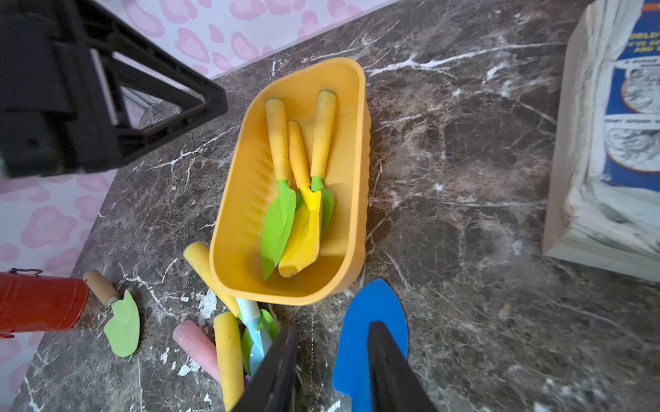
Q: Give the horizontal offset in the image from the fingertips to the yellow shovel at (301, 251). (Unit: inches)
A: Left by 1.1 in
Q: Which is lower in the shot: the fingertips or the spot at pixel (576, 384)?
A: The spot at pixel (576, 384)
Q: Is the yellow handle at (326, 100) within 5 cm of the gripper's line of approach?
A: No
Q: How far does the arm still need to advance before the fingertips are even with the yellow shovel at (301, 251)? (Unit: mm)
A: 133 mm
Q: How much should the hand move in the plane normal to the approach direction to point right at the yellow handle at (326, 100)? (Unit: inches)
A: Left by 0.1 in; up by 2.7 in
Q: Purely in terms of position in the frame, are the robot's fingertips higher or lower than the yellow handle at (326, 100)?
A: Lower
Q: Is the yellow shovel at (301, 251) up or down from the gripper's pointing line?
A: Down
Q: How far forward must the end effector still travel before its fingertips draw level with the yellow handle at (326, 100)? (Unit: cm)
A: 24.5 cm
